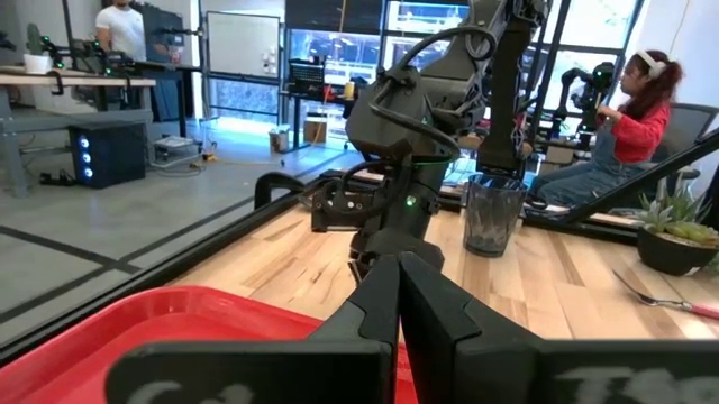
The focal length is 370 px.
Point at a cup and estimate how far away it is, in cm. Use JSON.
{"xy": [495, 192], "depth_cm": 53.5}
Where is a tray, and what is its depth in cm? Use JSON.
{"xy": [56, 376], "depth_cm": 27.4}
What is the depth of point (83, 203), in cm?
280.5
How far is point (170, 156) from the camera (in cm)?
392.8
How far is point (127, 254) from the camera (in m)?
2.18
